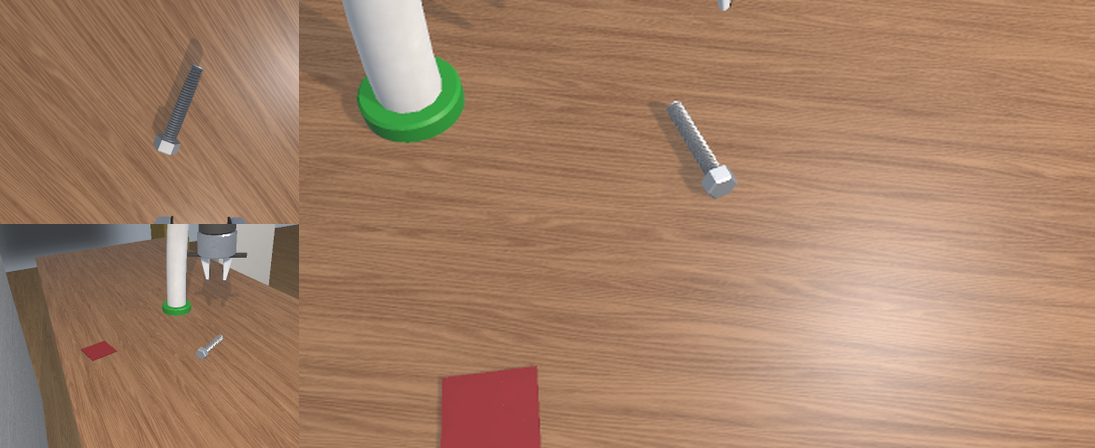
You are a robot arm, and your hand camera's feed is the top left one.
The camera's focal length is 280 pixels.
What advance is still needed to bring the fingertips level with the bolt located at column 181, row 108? It's 0.170 m.
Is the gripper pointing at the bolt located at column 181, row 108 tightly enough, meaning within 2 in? Yes.
